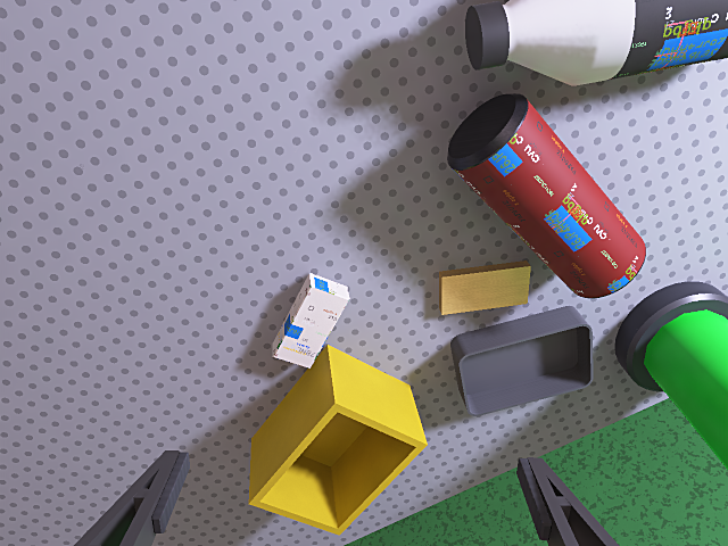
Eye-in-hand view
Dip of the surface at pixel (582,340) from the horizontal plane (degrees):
89°
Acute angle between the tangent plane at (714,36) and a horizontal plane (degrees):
25°
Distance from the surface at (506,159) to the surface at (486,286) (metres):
0.115m
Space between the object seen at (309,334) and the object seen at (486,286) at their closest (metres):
0.062m
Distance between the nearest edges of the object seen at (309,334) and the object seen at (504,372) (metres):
0.091m
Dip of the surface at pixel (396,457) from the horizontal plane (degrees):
89°
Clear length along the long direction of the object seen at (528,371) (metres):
0.092m
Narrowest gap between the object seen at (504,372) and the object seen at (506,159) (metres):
0.031m
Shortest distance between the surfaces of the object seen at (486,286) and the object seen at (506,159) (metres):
0.013m
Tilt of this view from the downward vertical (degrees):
31°
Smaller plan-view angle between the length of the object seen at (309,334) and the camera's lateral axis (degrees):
63°
